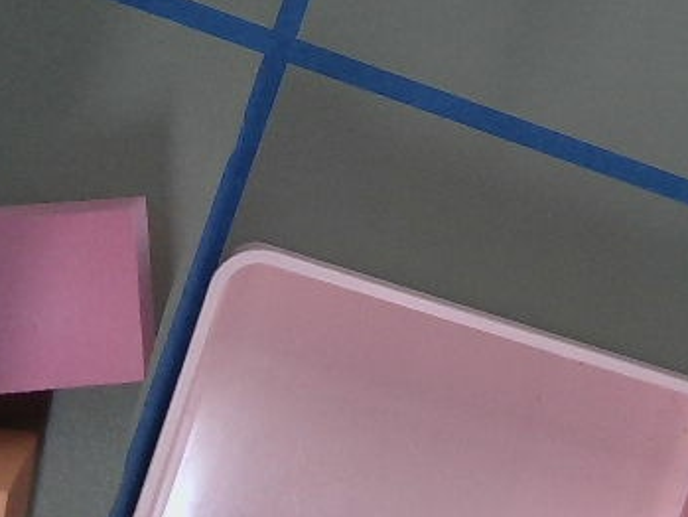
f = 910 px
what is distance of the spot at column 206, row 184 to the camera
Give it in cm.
36.2 cm
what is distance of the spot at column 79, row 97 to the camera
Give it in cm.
34.9 cm
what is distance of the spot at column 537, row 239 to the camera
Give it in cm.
38.6 cm
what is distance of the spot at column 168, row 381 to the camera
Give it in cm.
37.1 cm
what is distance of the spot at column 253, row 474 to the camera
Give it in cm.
38.0 cm
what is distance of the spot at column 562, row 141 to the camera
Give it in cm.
38.1 cm
